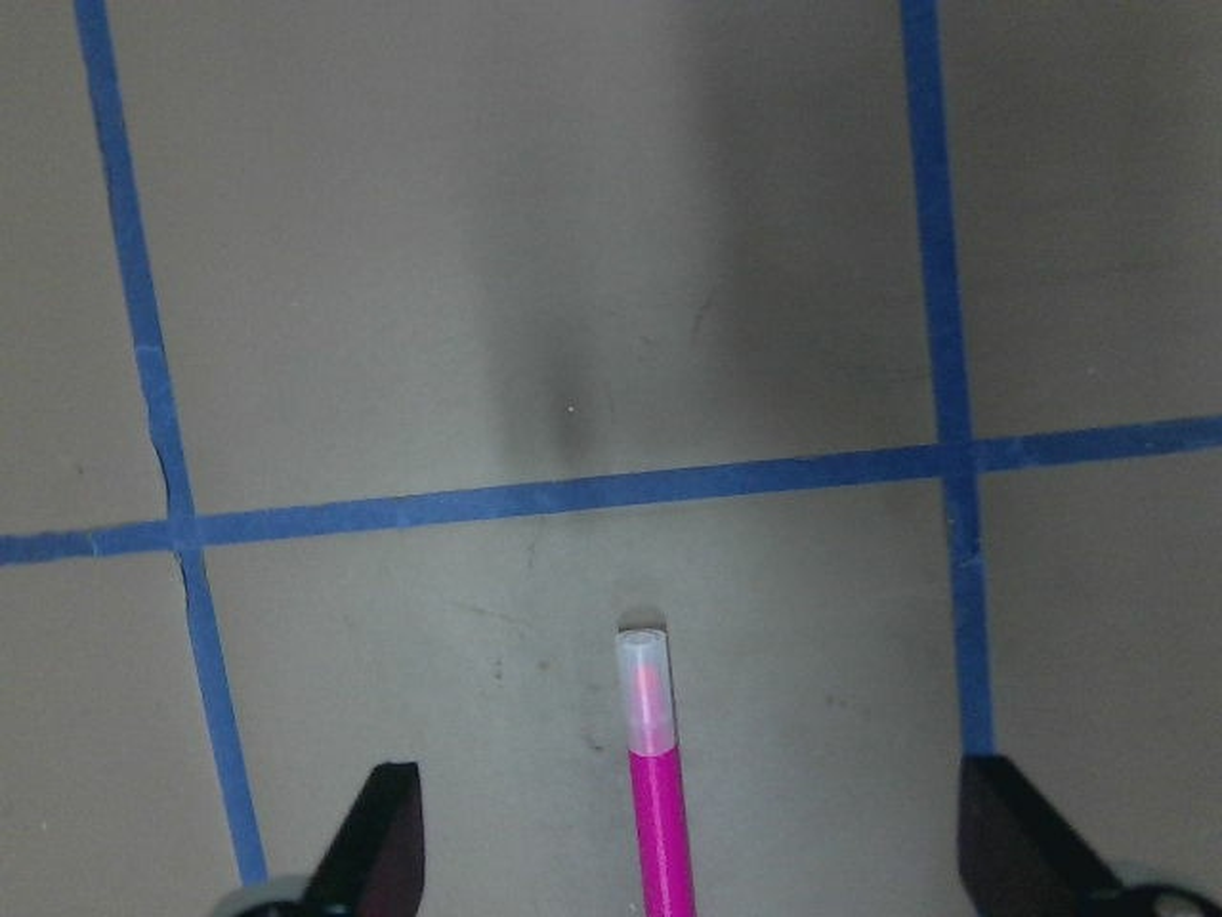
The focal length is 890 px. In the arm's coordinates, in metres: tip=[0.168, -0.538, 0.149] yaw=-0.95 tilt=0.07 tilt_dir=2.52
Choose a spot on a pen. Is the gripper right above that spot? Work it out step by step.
Pen: at (661, 803)
Spot straight below the gripper: (682, 583)
Offset right in the image ~ -0.007 m
Offset up in the image ~ -0.067 m
Image right, in the arm's axes = (cos(yaw), sin(yaw)) = (cos(-0.95), sin(-0.95)) = (0.582, -0.813)
Image up, in the arm's axes = (-sin(yaw), cos(yaw)) = (0.813, 0.582)
Move = offset right * image right + offset up * image up = -0.007 * (0.582, -0.813) + (-0.067) * (0.813, 0.582) = (-0.059, -0.033) m
New position = tip + move = (0.168, -0.538) + (-0.059, -0.033) = (0.109, -0.571) m
Distance to move = sqrt((-0.059)**2 + (-0.033)**2) = 0.068 m
Lined up (within 0.02 m)? 0.068 >= 0.02, so no
